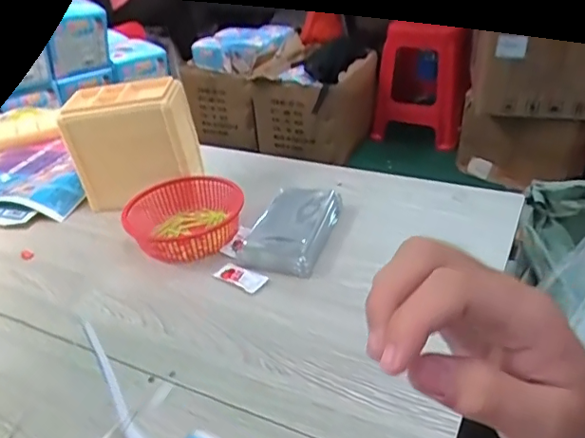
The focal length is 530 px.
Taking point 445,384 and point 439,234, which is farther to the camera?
point 439,234

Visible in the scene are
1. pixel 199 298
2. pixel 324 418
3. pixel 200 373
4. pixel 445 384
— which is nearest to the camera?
pixel 445 384

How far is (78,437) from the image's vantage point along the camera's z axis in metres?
0.413

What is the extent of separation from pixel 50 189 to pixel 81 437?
1.379 ft

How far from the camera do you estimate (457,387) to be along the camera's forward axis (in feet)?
0.665

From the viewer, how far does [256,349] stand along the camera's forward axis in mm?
482

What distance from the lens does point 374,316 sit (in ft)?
0.711

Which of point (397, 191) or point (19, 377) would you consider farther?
point (397, 191)

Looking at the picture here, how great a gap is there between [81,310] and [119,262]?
0.080 meters

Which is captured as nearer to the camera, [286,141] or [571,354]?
[571,354]

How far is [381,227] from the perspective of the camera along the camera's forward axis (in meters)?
0.680

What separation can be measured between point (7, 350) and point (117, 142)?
27.7 centimetres

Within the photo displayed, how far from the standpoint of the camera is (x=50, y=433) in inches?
16.61

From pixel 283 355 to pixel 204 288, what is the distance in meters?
0.131

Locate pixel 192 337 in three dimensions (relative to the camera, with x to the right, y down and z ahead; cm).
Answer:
(-9.4, 11.2, 50.0)

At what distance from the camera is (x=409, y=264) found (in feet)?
0.733

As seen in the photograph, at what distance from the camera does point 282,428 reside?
40.8 cm

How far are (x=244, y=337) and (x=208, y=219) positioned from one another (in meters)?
0.216

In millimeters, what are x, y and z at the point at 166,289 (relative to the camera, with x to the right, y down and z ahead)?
(-133, 75, 565)

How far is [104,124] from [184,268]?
21.0cm

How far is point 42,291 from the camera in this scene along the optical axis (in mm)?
581

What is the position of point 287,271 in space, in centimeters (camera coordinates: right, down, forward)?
(-0.6, 5.7, 58.1)

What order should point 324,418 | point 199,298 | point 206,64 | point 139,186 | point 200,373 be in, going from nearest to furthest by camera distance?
point 324,418 < point 200,373 < point 199,298 < point 139,186 < point 206,64
